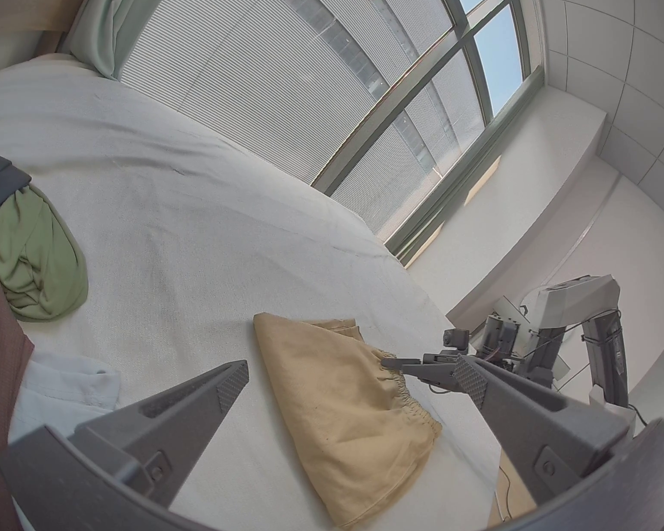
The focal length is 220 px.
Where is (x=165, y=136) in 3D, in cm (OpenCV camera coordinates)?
(-46.2, -34.2, 47.1)

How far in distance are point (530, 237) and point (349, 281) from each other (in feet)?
7.343

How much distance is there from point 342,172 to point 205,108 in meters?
0.869

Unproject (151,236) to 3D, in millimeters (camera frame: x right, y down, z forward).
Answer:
(-247, -36, 256)

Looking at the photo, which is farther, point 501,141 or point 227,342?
point 501,141

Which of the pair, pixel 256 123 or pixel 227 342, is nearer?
pixel 227 342

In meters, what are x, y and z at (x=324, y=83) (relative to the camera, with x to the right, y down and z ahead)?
(-0.059, -0.996, 1.001)

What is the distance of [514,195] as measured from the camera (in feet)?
5.140

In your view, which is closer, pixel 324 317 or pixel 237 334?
pixel 237 334

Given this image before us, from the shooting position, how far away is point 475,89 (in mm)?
1330

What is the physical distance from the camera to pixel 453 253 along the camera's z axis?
1888 mm

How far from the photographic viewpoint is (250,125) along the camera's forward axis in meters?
0.997

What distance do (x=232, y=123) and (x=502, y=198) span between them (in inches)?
85.71

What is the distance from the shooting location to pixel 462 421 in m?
0.393

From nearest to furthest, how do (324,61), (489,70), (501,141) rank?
(324,61), (489,70), (501,141)

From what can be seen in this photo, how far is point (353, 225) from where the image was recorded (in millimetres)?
1226

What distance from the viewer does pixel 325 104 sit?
1.100 meters

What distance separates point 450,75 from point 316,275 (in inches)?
70.94

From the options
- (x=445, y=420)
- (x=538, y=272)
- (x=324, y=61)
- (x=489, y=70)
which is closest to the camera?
(x=445, y=420)

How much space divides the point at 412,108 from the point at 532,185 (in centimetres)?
132.2

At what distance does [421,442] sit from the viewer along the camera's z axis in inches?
9.00

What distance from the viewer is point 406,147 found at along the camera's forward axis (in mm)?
1463

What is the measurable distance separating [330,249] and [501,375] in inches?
25.28
